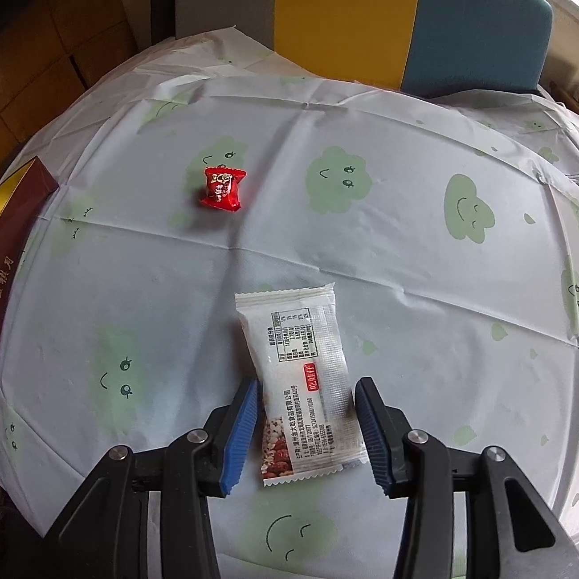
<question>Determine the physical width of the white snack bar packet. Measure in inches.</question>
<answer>about 1.5 in</answer>
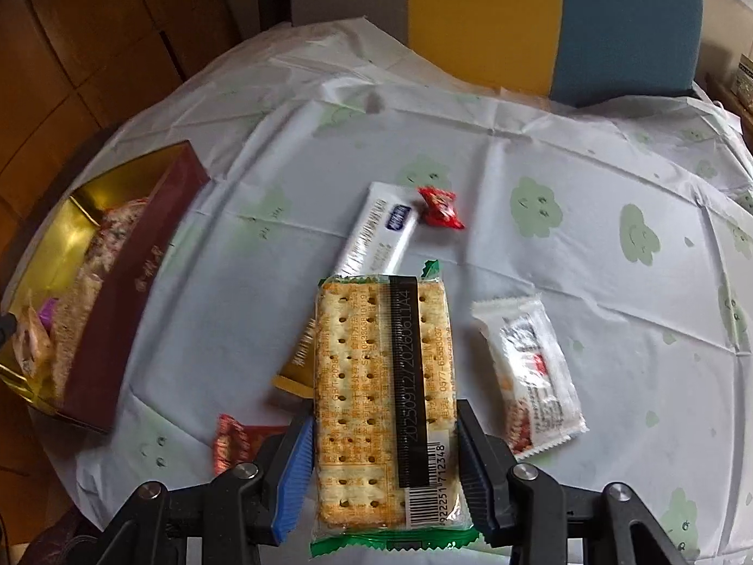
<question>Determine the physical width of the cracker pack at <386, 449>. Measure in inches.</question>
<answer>about 1.7 in</answer>
